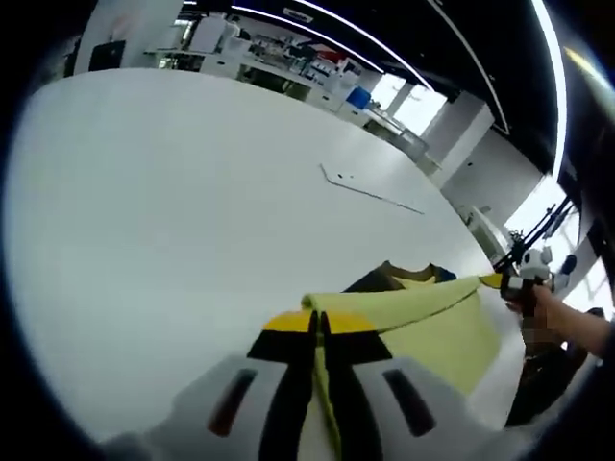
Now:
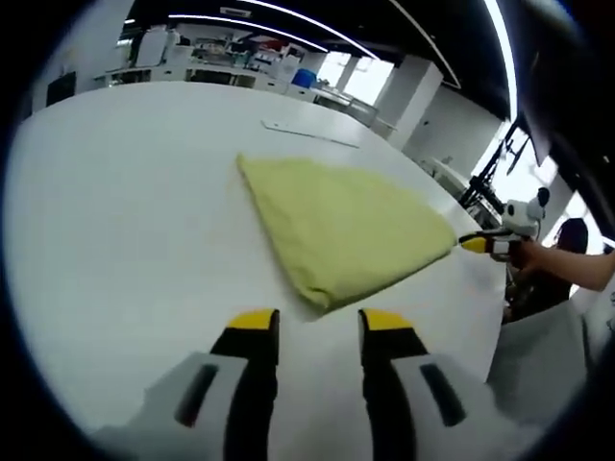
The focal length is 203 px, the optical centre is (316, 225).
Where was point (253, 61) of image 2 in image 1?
[309, 69]
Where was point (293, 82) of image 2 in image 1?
[348, 99]
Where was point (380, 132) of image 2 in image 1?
[424, 168]
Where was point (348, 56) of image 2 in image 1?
[403, 81]
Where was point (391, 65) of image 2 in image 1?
[444, 99]
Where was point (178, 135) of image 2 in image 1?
[201, 182]
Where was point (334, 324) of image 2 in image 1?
out of view
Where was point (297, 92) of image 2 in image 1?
[350, 112]
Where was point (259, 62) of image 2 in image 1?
[315, 71]
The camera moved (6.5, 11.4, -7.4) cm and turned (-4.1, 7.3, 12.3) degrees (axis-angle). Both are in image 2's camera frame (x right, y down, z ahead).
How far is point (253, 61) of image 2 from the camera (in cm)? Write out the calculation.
Match in image 1: (309, 69)
Lens distortion: too large to triangulate
Depth by eye ≈ 435.7 cm
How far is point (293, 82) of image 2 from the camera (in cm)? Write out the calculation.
Match in image 1: (348, 99)
Lens distortion: too large to triangulate
Depth by eye ≈ 217.4 cm
